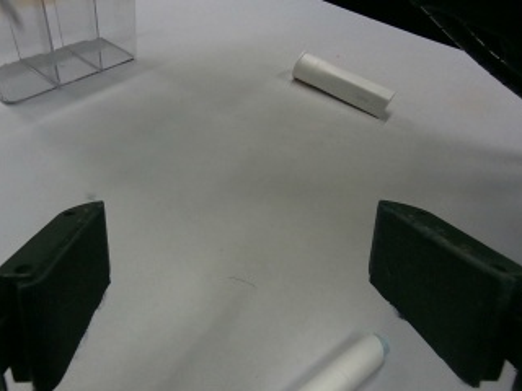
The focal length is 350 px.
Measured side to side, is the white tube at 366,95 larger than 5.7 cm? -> no
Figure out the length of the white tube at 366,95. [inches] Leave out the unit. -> 3.4
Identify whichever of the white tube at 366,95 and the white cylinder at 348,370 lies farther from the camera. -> white tube
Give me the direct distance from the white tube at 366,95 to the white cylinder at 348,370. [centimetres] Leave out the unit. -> 23.7
